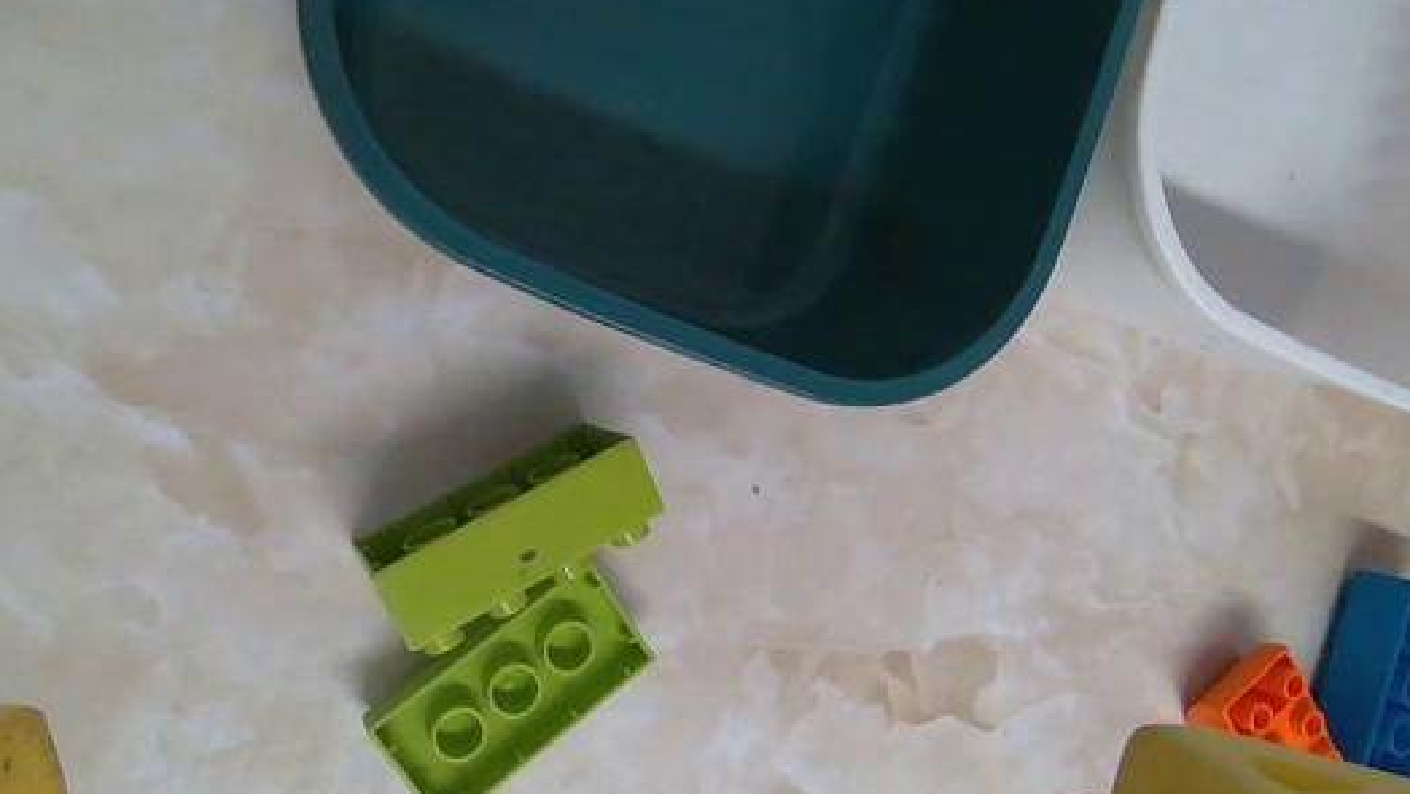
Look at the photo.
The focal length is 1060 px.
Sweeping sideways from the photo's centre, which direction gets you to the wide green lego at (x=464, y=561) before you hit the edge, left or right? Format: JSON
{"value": "left"}
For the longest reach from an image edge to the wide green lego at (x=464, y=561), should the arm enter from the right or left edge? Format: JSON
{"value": "right"}
